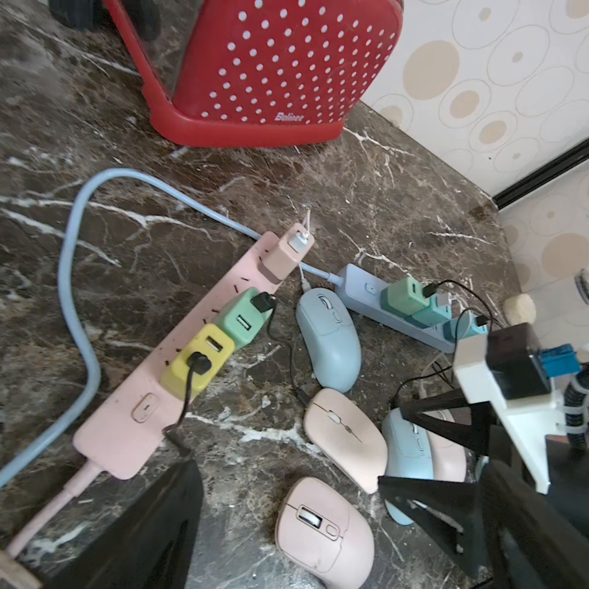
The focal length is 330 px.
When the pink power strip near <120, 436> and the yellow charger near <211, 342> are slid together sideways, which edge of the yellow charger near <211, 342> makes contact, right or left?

Left.

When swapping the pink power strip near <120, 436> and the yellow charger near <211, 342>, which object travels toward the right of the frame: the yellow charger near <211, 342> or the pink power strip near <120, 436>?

The pink power strip.

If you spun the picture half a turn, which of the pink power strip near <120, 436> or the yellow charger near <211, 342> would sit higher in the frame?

The pink power strip.

